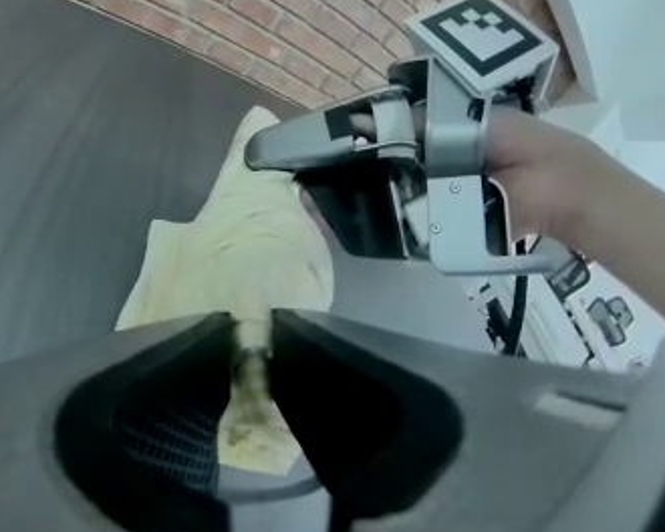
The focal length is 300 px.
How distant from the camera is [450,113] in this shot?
132mm

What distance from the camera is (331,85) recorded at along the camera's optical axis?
65.9cm

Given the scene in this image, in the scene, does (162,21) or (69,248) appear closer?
(69,248)

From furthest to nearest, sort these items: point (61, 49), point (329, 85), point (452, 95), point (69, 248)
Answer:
point (329, 85) > point (61, 49) > point (69, 248) > point (452, 95)

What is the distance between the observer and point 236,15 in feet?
1.433

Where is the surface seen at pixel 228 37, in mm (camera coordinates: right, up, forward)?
(-194, 457, 470)

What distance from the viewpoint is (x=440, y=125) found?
0.436ft

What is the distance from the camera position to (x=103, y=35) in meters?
0.300

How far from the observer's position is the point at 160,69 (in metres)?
0.363

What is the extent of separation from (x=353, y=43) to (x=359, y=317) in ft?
1.949

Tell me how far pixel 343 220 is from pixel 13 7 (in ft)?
1.880

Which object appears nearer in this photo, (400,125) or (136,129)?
(400,125)

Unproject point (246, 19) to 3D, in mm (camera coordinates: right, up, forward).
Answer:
(-150, 483, 452)

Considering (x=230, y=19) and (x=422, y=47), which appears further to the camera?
(x=230, y=19)

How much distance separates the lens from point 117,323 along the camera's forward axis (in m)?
0.179

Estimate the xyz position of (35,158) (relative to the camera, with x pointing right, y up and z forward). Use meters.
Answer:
(-0.247, 0.074, 0.167)

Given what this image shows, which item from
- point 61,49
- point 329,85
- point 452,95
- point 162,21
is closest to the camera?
point 452,95

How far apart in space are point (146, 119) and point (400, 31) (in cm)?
63.0

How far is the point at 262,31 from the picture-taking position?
48.6 centimetres

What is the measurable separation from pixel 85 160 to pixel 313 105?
0.606 meters

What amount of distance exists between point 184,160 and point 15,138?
183 mm

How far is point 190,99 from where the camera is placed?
0.376 meters

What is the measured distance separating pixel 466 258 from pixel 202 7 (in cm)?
61.6
